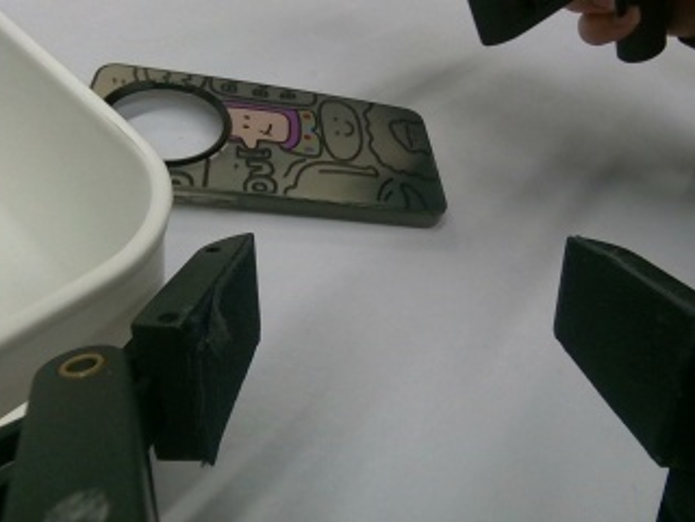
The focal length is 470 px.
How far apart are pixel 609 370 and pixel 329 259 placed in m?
0.13

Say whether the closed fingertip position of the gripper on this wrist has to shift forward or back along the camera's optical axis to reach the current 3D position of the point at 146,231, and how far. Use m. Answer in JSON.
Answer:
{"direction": "back", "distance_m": 0.031}

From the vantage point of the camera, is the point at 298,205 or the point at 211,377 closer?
the point at 211,377

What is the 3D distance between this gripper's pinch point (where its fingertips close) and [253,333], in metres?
0.04

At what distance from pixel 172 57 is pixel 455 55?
19.3 cm

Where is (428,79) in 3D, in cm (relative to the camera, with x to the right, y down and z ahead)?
(5.4, -12.0, 31.0)

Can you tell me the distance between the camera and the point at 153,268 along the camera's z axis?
0.247 feet

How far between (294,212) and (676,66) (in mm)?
408

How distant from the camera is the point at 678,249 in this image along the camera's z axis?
0.863 feet

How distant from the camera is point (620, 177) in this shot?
29.3 centimetres

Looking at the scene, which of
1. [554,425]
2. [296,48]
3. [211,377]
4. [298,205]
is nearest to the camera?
[211,377]

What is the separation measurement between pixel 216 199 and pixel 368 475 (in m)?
0.12

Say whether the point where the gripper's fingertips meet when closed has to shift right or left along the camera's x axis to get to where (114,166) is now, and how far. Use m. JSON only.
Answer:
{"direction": "left", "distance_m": 0.058}

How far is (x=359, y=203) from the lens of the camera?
210mm

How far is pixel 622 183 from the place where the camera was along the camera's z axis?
0.950ft

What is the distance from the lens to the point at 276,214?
8.29 inches

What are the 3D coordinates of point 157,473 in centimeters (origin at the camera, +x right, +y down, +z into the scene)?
(-5.6, 6.2, 13.9)

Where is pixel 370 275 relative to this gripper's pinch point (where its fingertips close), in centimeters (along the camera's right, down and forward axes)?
(-0.3, 0.4, 9.1)

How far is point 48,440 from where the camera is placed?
2.11 inches

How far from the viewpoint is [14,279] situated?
16.0 centimetres

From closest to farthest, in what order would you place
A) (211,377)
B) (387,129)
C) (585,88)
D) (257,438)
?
(211,377) < (257,438) < (387,129) < (585,88)

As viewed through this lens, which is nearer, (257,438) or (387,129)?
(257,438)

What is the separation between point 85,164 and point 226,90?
149 mm

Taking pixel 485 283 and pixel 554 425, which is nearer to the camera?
pixel 554 425

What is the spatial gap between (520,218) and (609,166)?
0.10 metres

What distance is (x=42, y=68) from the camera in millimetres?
91

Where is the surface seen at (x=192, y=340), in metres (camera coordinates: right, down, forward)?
(-0.023, 0.012, 0.070)
